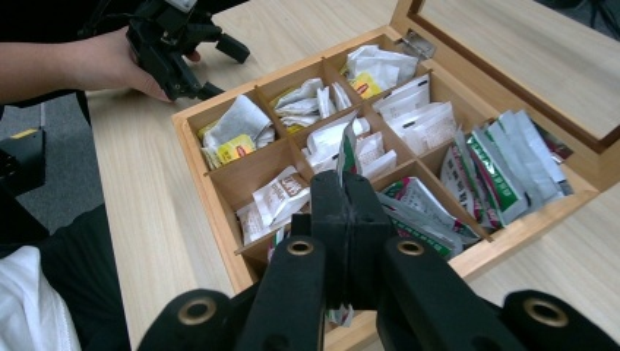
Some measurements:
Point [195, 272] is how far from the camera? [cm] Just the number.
27.5
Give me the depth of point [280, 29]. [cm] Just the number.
46.3
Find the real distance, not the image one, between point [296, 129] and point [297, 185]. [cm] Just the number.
6.5
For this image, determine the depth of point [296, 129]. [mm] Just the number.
290
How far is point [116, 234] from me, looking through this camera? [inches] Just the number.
12.0
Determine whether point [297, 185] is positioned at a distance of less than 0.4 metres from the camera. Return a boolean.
True
